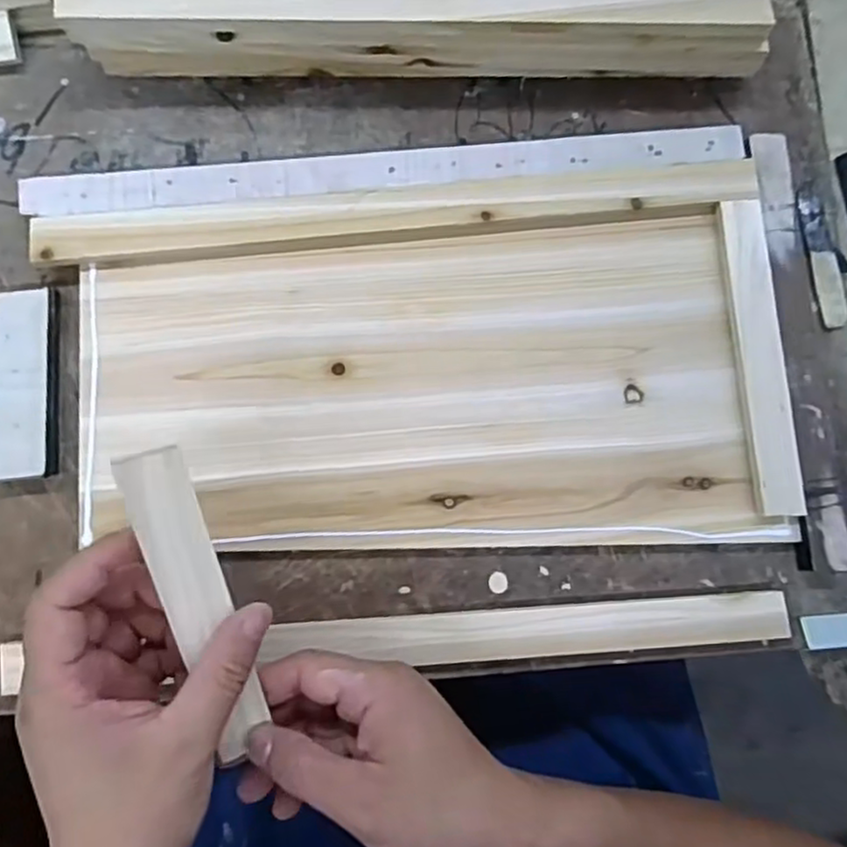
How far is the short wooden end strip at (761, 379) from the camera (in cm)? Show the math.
Endpoints: (735, 200), (784, 516)
Real span ≈ 20.2 cm
Span in the image = √((784 - 735)² + (516 - 200)²) = 320 px
Focal length ≈ 680 px
Distance from the camera = focal length × real span / span in the image = 680 × 20.2 / 320 = 42.9 cm
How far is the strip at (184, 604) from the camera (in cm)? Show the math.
Endpoints: (139, 452), (245, 759)
Real span ≈ 14.5 cm
Span in the image = √((245 - 139)² + (759 - 452)²) = 325 px
Distance from the camera = focal length × real span / span in the image = 680 × 14.5 / 325 = 30.3 cm
